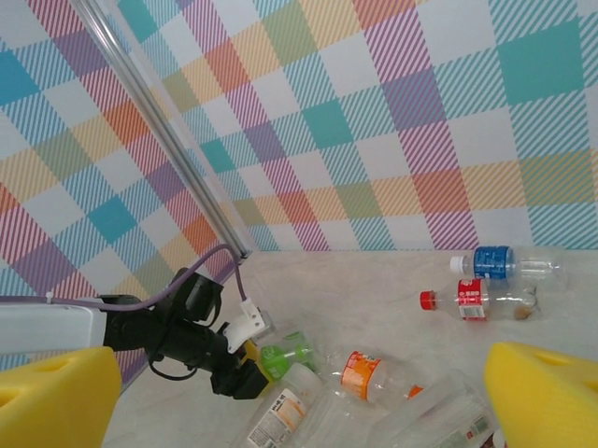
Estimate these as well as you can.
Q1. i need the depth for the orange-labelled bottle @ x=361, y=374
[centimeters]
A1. 49.9cm

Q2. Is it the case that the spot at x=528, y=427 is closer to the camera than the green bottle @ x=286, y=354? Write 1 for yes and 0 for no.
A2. 1

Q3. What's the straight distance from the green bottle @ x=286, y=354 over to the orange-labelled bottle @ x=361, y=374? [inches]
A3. 5.3in

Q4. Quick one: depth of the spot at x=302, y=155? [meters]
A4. 0.792m

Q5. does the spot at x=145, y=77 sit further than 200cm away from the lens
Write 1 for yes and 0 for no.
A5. 0

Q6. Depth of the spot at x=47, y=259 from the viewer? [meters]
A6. 0.761m

